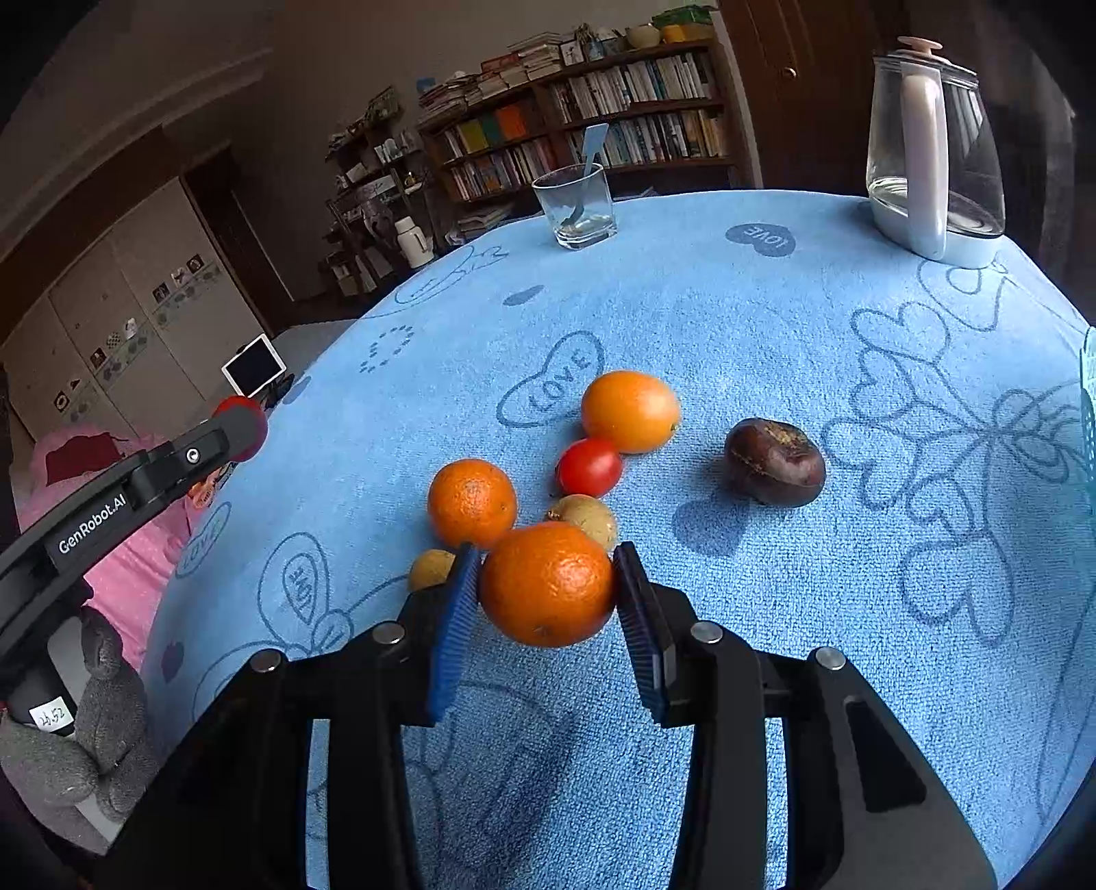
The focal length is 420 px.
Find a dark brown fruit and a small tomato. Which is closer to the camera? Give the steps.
Dark brown fruit: pixel (774, 462), depth ~ 13.3 cm
Small tomato: pixel (588, 467), depth ~ 17.2 cm
Depths: 13.3 < 17.2
Answer: dark brown fruit
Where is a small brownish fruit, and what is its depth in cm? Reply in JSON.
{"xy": [431, 568], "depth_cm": 15.9}
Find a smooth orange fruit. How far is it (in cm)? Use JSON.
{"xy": [631, 410], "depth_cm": 17.3}
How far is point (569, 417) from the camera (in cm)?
22.6
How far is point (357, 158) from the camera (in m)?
2.41
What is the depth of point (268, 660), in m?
0.06
